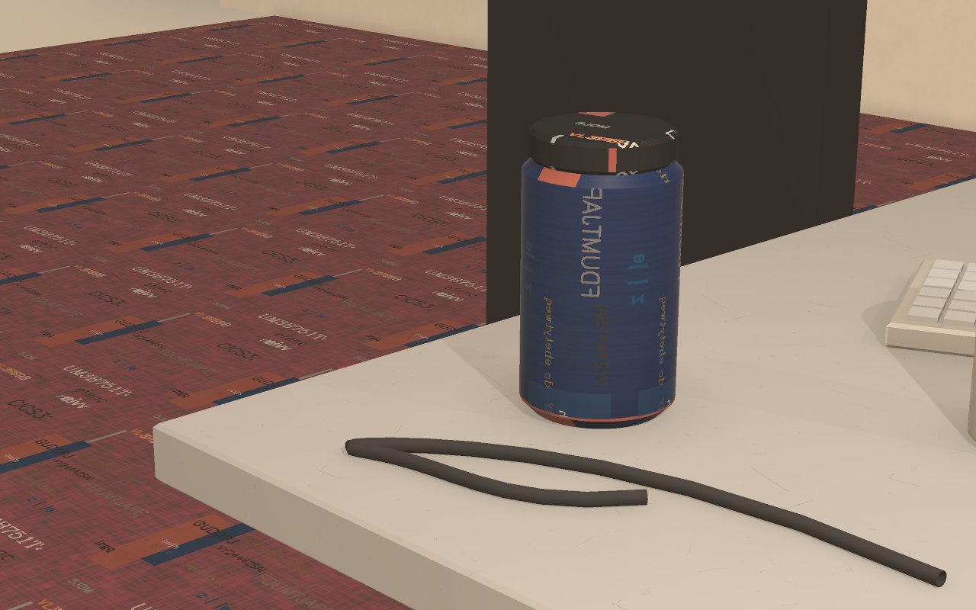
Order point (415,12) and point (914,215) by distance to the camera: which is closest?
point (914,215)
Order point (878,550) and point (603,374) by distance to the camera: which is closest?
point (878,550)
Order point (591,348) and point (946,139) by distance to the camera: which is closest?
point (591,348)
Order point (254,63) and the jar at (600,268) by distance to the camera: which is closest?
the jar at (600,268)
